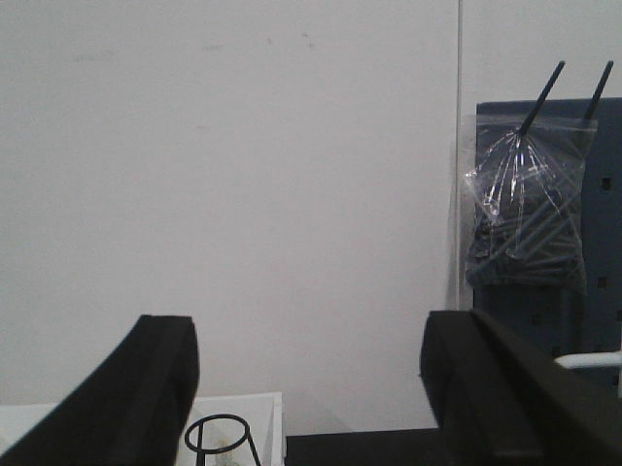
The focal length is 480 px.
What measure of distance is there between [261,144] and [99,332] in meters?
0.406

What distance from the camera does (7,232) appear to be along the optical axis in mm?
760

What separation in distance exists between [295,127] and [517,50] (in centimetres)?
36.3

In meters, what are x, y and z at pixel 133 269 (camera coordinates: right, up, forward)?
(-0.289, -0.079, 0.776)

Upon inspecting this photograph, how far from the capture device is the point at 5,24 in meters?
0.717

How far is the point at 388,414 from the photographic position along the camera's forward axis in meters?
0.832

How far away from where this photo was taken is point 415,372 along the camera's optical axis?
812mm

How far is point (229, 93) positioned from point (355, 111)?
7.78 inches

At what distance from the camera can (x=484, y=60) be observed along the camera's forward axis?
2.463 feet

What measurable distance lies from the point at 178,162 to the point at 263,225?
0.167 metres

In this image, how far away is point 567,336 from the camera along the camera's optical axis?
0.790 m

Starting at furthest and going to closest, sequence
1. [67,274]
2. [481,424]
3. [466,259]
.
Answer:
[67,274]
[466,259]
[481,424]

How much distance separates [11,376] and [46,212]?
11.11 inches

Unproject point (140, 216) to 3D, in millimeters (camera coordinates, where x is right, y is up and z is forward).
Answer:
(-274, 7, 765)

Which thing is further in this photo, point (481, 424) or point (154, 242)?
point (154, 242)

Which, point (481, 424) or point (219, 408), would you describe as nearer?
point (481, 424)

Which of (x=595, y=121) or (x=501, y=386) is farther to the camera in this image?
(x=595, y=121)

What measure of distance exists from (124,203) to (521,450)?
30.14 inches

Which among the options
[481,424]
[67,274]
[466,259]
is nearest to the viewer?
[481,424]

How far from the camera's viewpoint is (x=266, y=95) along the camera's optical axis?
2.459 ft

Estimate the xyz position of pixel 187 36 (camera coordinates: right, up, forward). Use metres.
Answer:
(-0.192, 0.281, 0.732)

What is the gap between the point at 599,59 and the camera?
756 millimetres

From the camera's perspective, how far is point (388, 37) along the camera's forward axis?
746mm
